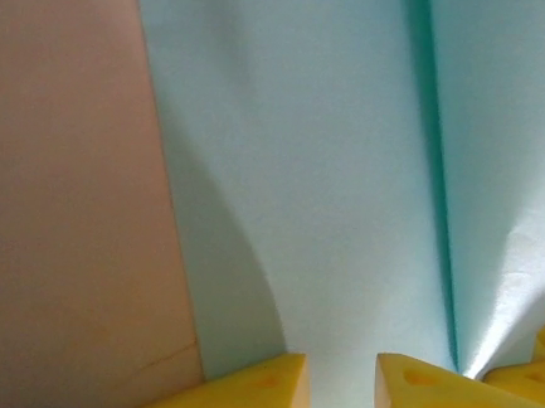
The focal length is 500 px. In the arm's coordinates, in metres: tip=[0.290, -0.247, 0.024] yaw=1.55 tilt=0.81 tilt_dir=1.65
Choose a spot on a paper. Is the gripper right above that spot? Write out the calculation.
Paper: at (307, 144)
Where the gripper would land: (322, 366)
Gap right in the picture ≈ -0.002 m
Gap up in the picture ≈ 0.045 m
Picture right, in the arm's axes = (cos(yaw), sin(yaw)) = (cos(1.55), sin(1.55)) = (0.021, 1.000)
Picture up, in the arm's axes = (-sin(yaw), cos(yaw)) = (-1.000, 0.021)
Move = gap right * picture right + gap up * picture up = -0.002 * (0.021, 1.000) + 0.045 * (-1.000, 0.021) = (-0.045, -0.001) m
Target = tip + move = (0.290, -0.247) + (-0.045, -0.001) = (0.245, -0.248) m
Distance to move = sqrt((-0.045)^2 + (-0.001)^2) = 0.045 m
Lined up (within 0.02 m)? 0.045 >= 0.02, so no
